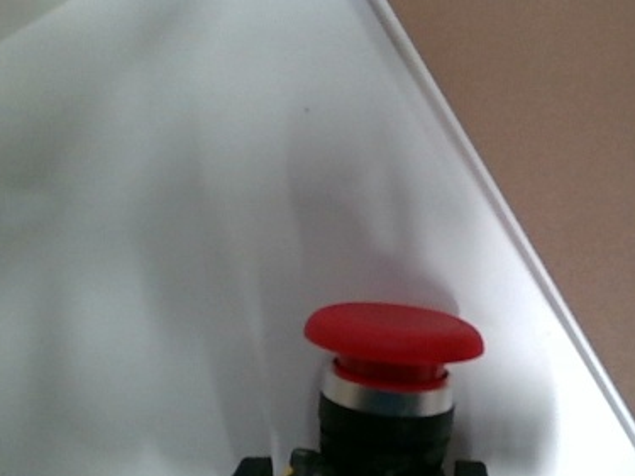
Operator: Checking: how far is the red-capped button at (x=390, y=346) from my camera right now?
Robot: Around 14.1 centimetres.
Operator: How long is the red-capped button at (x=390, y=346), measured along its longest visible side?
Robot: It's about 3.7 centimetres long.
